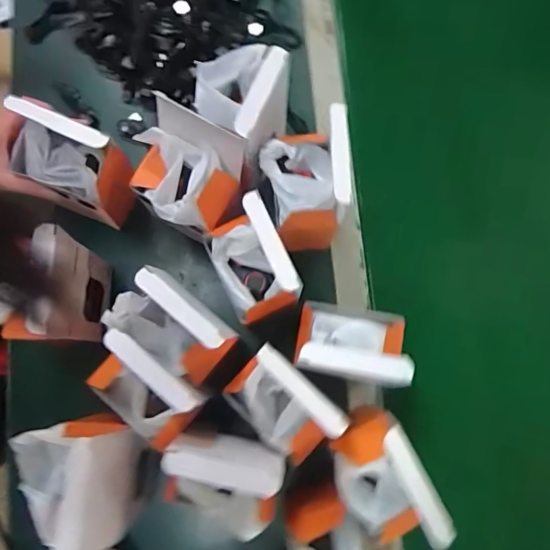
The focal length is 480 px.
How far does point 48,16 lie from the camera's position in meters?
0.638

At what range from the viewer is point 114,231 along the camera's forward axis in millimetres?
598

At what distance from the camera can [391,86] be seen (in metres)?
0.955

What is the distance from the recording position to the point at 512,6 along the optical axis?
2.451 ft

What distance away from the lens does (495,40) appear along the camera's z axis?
79.5 centimetres

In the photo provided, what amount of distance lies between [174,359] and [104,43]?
17.19 inches

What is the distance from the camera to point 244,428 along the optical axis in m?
0.488

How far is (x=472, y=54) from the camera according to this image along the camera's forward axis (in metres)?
0.828

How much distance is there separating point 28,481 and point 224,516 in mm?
174

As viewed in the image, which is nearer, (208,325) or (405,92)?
(208,325)

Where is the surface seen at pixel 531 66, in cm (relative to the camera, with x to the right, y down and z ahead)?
(42.7, -34.8, 79.7)

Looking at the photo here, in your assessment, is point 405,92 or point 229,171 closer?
point 229,171

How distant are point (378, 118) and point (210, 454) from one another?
2.714 ft

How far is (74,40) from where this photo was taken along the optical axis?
0.628 meters

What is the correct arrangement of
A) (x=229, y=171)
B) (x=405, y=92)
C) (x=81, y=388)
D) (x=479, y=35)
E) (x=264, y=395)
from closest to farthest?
1. (x=264, y=395)
2. (x=229, y=171)
3. (x=81, y=388)
4. (x=479, y=35)
5. (x=405, y=92)

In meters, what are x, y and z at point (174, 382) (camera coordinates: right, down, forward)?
(-0.083, 0.089, 0.396)

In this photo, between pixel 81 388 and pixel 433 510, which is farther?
pixel 81 388

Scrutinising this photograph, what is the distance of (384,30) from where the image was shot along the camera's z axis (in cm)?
86.2

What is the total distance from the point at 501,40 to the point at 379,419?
2.253 feet

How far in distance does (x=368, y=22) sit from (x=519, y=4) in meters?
0.245

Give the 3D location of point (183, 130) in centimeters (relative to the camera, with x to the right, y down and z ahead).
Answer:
(-9.0, -14.1, 46.6)

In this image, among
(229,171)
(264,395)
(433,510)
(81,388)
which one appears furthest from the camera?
(81,388)

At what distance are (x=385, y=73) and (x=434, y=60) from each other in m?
0.098
